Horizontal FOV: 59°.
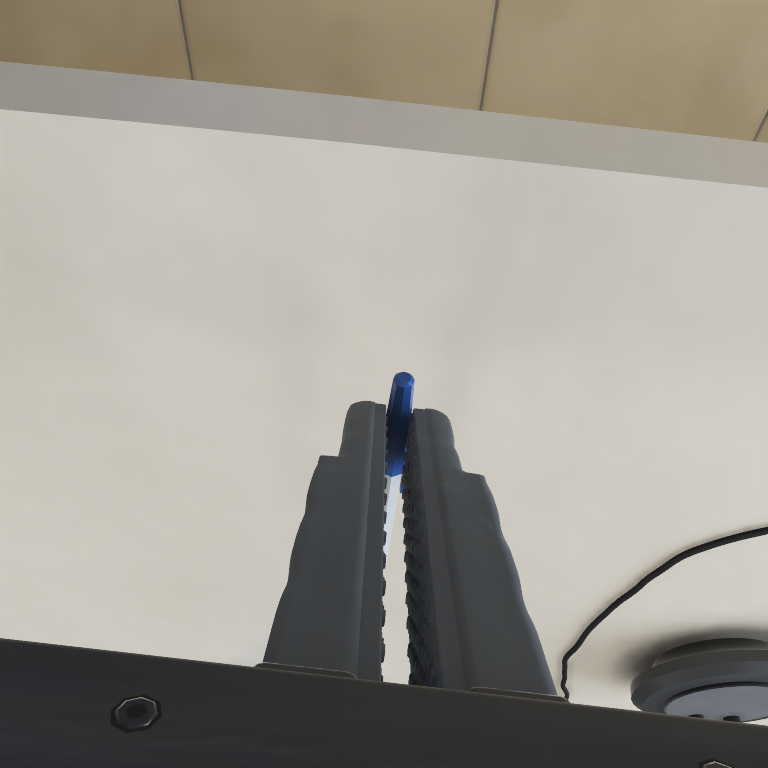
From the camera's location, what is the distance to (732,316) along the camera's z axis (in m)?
0.259

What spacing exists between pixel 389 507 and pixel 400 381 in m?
0.064

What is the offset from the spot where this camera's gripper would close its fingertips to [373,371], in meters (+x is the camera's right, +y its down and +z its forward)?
(-0.008, -0.023, 0.079)

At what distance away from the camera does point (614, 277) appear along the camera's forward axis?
24.6 centimetres

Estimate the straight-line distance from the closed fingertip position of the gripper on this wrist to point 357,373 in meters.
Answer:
0.084

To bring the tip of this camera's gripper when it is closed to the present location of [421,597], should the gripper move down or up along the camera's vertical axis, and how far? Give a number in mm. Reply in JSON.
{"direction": "down", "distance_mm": 20}

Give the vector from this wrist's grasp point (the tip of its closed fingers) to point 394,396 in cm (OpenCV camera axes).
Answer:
(0.0, -1.4, -1.7)

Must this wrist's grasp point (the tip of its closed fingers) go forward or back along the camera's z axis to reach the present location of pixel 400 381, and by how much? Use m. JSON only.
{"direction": "back", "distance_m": 0.021}

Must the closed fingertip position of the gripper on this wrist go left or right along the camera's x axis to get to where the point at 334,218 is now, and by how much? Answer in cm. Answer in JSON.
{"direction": "left", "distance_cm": 2.0}

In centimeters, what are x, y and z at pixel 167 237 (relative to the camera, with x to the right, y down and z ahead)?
(-7.5, -5.1, 23.7)

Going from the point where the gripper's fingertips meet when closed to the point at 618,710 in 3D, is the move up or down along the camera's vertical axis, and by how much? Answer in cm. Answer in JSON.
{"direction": "down", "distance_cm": 1.9}

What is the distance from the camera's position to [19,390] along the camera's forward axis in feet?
0.985

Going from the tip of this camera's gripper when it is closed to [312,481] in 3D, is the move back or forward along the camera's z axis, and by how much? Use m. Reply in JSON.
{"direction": "back", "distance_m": 0.062}

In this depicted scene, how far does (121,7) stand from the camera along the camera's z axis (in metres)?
0.875

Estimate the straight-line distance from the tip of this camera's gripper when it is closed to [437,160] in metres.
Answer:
0.088

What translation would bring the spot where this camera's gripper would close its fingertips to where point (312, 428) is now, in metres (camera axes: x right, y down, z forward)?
(-0.036, 0.003, 0.109)

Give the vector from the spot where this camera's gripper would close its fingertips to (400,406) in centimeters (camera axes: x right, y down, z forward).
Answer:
(0.1, -1.1, -1.5)

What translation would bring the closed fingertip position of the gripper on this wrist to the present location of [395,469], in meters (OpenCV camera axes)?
(0.000, 0.009, 0.007)
